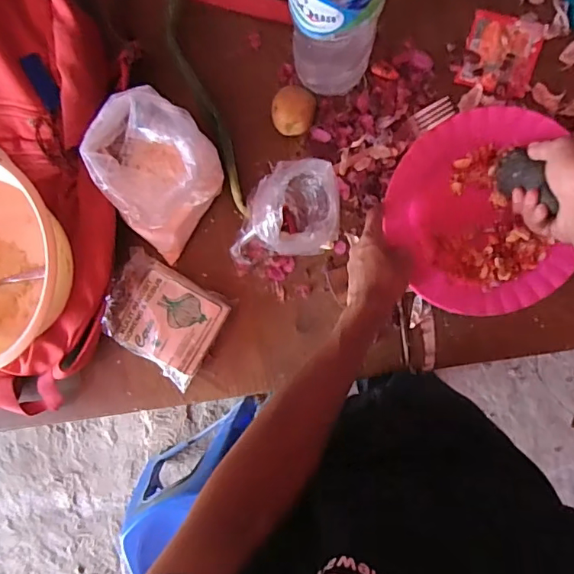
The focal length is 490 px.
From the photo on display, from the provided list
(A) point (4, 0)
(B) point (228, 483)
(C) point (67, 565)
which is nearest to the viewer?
(B) point (228, 483)

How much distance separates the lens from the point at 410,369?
638 mm

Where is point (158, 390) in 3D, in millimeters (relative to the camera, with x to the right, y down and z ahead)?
(-177, 143, 649)

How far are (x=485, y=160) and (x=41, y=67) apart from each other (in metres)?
0.53

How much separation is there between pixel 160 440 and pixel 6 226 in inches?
37.28

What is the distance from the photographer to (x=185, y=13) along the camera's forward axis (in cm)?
62.0

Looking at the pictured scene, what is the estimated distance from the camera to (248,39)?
25.39 inches

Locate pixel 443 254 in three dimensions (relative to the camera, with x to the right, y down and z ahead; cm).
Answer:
(17.9, -3.3, 60.8)

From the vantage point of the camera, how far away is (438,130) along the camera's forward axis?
59.2 centimetres

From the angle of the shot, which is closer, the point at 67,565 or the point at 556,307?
the point at 556,307

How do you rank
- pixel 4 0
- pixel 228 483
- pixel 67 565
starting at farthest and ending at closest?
pixel 67 565 > pixel 4 0 > pixel 228 483

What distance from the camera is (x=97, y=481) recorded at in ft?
4.72

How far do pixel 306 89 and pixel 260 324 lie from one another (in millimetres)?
287

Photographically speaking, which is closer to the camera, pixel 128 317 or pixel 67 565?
pixel 128 317

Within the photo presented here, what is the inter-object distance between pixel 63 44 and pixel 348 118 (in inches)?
13.27

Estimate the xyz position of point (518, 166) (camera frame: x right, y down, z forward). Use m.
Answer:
(0.232, -0.118, 0.546)

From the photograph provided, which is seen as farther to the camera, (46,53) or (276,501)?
(46,53)

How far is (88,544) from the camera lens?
1.45m

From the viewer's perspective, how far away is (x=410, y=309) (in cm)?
63.2

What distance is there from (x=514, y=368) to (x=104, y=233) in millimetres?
1169

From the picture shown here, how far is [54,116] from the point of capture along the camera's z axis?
1.928 feet

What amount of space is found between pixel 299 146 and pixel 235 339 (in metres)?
0.26

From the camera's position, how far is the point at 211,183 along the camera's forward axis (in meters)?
0.58
